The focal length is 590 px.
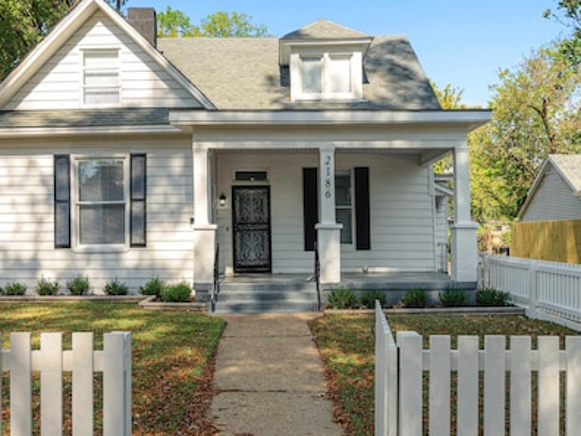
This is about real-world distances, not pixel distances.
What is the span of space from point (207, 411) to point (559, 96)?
109ft

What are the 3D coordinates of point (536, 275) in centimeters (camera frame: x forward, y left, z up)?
(1064, -419, -97)

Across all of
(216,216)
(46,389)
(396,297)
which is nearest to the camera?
(46,389)

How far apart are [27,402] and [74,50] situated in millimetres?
11689

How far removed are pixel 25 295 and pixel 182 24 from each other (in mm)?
35316

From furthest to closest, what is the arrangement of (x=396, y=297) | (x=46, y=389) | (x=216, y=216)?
(x=216, y=216) > (x=396, y=297) > (x=46, y=389)

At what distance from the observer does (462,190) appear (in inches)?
478

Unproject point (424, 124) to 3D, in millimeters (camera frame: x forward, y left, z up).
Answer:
(11948, -2631, 1864)

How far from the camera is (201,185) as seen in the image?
1163 centimetres

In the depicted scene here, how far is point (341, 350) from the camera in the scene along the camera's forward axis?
24.9 feet

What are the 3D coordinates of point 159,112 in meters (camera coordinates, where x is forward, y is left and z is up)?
(12.94, 2.92, 2.35)

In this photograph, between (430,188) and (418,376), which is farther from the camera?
(430,188)

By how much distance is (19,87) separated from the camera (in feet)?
42.7

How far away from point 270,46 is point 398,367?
1471 cm

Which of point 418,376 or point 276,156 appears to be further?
point 276,156

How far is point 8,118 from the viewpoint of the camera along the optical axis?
12.6 metres

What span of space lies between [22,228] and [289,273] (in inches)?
241

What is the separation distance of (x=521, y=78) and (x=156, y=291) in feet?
90.0

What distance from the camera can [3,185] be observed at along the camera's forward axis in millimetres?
12679

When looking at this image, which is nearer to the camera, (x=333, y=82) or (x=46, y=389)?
(x=46, y=389)

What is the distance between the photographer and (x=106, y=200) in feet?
42.0

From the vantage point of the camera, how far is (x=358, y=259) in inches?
567

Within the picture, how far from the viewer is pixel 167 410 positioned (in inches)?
199
